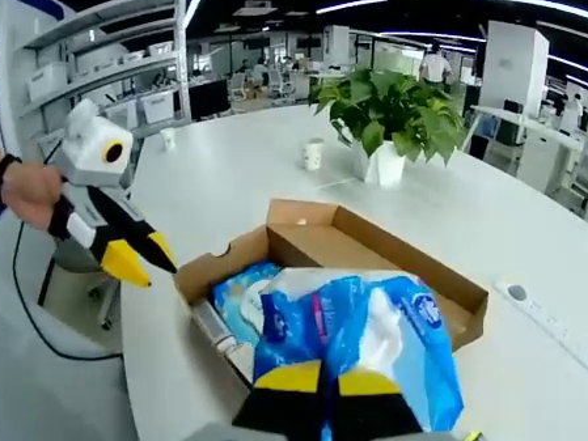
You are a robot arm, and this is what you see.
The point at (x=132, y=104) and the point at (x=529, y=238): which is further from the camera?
The point at (x=132, y=104)

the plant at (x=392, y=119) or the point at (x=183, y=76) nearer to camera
The plant at (x=392, y=119)

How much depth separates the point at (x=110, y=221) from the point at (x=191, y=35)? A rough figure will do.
463 cm

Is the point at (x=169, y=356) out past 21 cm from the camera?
Yes

